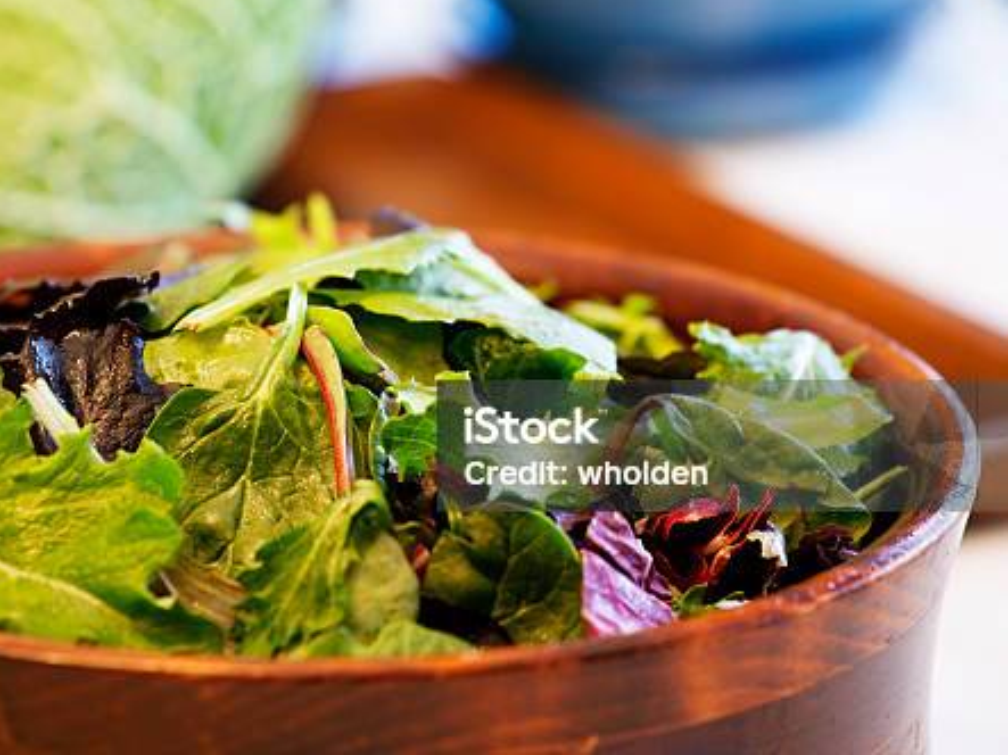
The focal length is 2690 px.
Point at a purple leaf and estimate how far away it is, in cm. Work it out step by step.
Position in the image: (620, 581)
Opposite edges: (601, 512), (635, 631)
Apparent size = √((635 - 601)² + (631 - 512)²) = 124 px
Physical size ≈ 2.3 cm
Depth = focal length · physical size / apparent size = 2690 · 2.3 / 124 = 49.9 cm
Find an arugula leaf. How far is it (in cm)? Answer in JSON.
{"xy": [44, 542], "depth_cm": 49.8}
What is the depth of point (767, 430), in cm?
54.4
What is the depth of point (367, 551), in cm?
49.3
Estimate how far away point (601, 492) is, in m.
0.53
